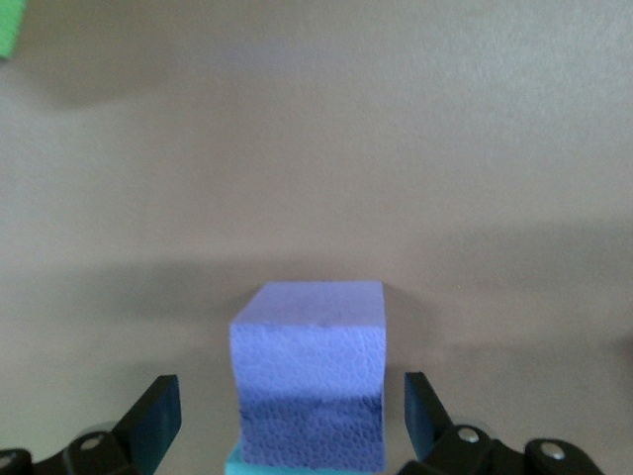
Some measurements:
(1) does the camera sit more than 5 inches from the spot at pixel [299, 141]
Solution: Yes
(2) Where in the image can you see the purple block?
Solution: [310, 335]
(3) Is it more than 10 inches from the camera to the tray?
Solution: I can't tell, because I don't see any tray.
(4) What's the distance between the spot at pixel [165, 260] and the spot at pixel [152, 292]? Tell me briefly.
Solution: Roughly 0.8 inches in a straight line.
